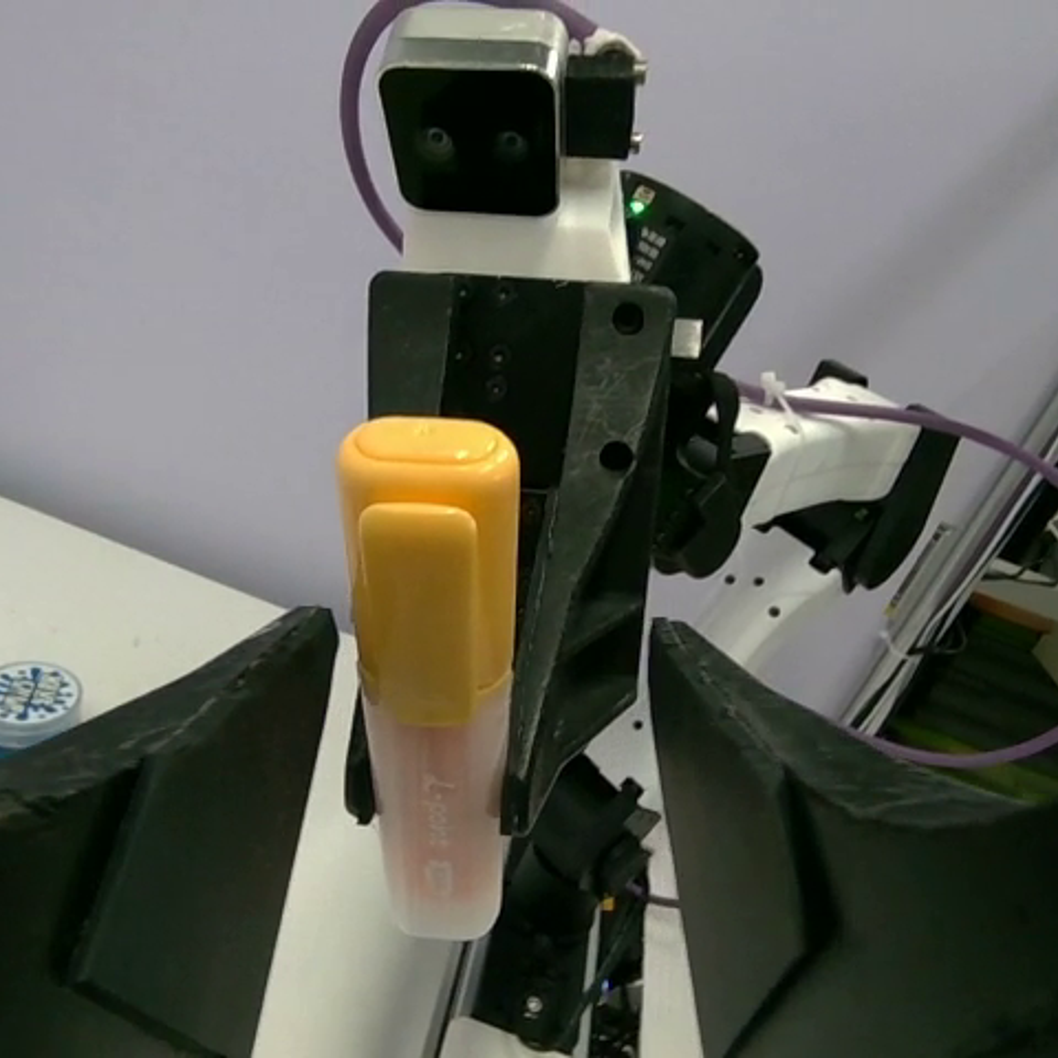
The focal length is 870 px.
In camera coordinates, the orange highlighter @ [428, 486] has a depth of 0.108 metres.
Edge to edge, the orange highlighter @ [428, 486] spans 0.022 metres.
